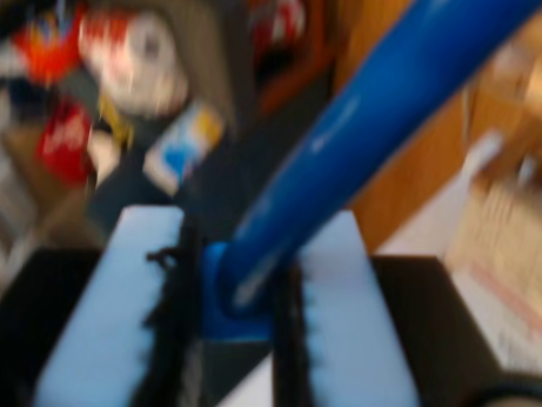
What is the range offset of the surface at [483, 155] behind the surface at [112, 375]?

172 cm farther.

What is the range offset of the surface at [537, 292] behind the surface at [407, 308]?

127 cm farther.

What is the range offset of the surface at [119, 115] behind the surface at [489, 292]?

49 cm farther.

